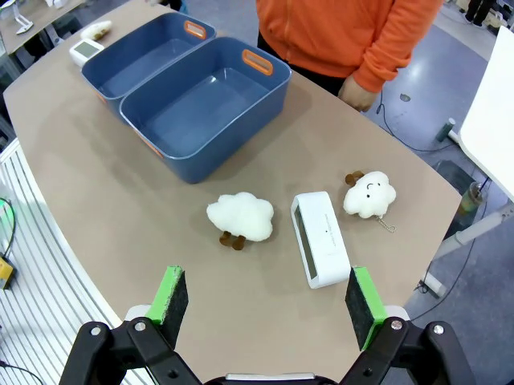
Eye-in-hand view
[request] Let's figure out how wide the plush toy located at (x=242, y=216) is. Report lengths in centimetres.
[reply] 9.0
